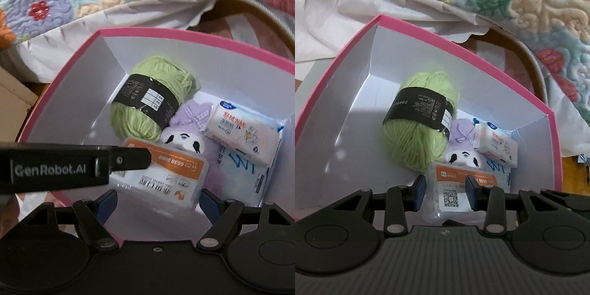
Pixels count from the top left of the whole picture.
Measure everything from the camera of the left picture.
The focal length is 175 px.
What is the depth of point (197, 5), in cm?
17.5
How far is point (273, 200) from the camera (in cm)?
14.5
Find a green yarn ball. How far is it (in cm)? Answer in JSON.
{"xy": [136, 122], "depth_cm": 18.3}
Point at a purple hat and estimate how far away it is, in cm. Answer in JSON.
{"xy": [182, 138], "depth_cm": 18.7}
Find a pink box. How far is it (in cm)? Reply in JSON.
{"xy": [206, 39], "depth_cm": 14.5}
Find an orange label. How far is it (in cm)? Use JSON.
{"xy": [166, 175], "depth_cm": 12.0}
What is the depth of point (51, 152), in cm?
6.2
